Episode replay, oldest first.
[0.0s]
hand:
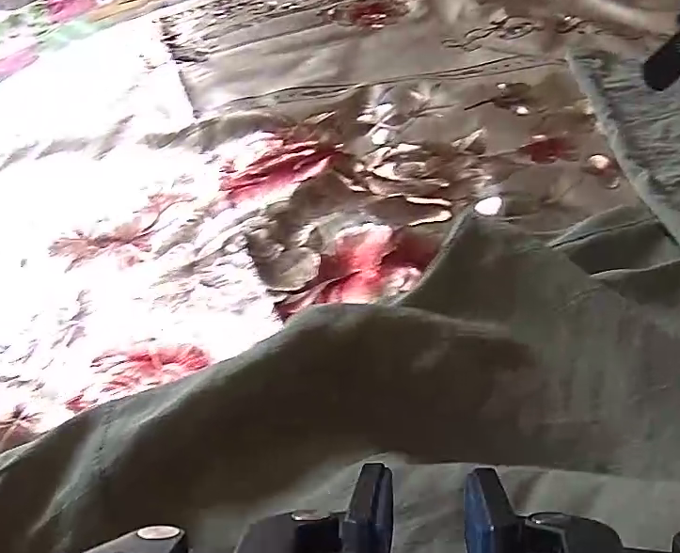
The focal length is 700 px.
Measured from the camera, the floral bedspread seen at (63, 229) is 46.6 cm away.
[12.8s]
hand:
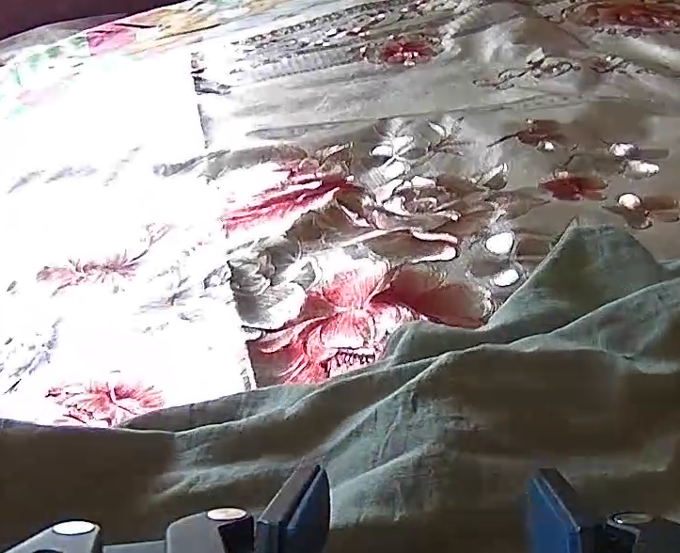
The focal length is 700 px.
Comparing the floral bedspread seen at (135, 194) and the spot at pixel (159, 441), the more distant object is the floral bedspread seen at (135, 194).
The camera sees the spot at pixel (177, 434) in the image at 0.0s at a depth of 24.8 cm.
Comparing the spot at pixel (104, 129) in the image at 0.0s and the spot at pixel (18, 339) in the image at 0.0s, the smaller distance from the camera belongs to the spot at pixel (18, 339) in the image at 0.0s.
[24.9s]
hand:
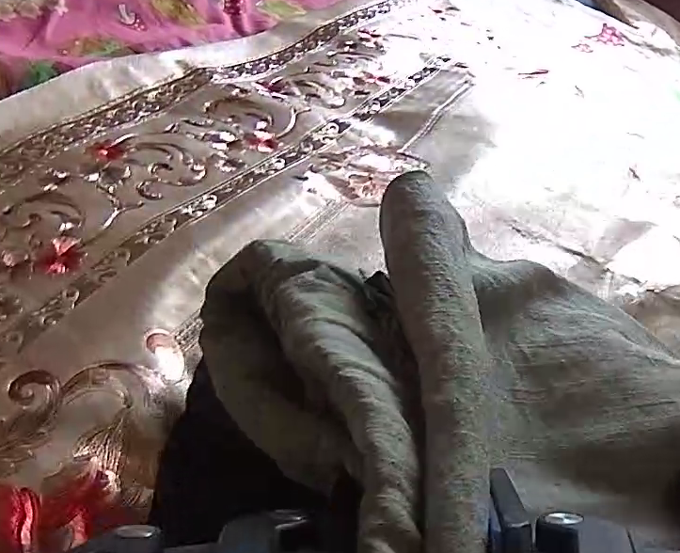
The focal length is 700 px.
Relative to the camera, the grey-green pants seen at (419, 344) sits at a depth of 14.5 cm.
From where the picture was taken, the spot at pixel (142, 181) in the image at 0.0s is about 49.5 cm away.
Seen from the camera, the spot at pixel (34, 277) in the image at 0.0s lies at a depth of 42.5 cm.
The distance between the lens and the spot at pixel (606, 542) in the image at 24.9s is 8.5 cm.
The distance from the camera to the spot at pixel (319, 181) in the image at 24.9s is 40.6 cm.
